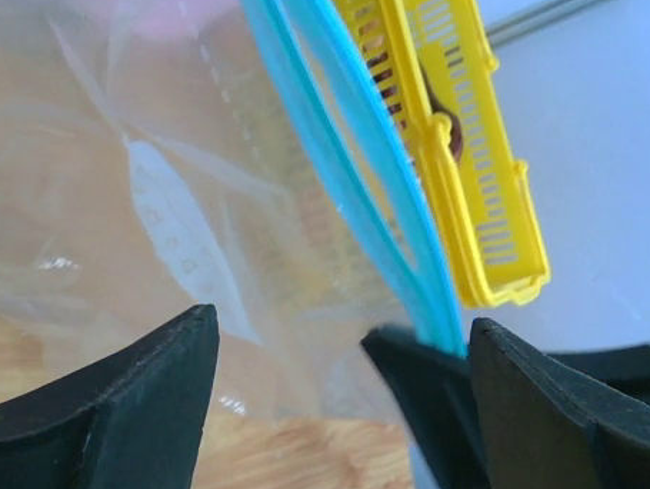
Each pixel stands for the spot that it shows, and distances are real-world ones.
spatial distance the spot at pixel <457, 252> to the spot at pixel <629, 295>:
42.7 cm.
the spot at pixel <373, 339> depth:
23.1 cm.
3D dist the spot at pixel <373, 339> to the spot at pixel <416, 393>:
3.0 cm.
distance camera to the spot at pixel <457, 252>:
43.7 cm.
viewer distance to the spot at pixel <535, 476>:
9.8 cm.
